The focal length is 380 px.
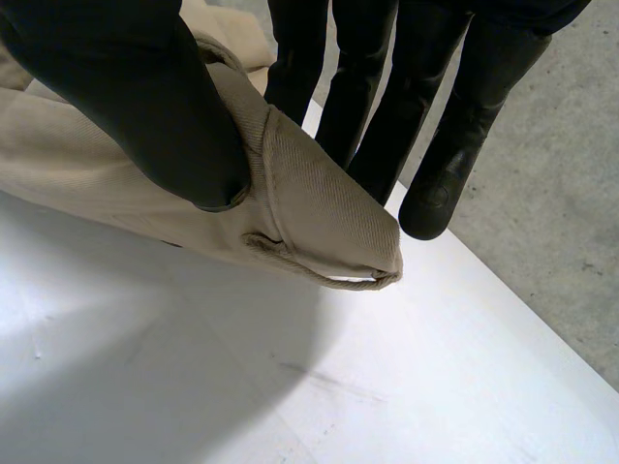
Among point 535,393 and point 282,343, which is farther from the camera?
point 535,393

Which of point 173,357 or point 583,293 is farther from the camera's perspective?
point 583,293

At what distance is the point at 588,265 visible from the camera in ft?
1.89

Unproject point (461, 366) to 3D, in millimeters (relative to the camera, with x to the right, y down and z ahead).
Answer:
(135, 120, 340)

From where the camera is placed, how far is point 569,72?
54.4 cm

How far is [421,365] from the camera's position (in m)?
0.30

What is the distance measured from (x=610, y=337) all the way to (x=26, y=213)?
736 millimetres

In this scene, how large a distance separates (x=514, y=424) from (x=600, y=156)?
1.398 ft

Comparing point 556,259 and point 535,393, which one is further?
point 556,259

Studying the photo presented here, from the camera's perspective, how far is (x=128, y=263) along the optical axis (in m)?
0.20

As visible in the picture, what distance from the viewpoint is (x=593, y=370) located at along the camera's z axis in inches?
23.33

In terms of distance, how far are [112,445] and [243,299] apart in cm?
10.7

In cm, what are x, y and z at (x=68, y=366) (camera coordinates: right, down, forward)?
(-9.8, 5.5, 15.3)

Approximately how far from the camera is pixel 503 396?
0.35 m

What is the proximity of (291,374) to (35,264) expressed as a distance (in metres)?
0.14

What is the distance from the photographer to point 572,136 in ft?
1.82

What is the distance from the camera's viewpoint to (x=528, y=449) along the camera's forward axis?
31.0cm
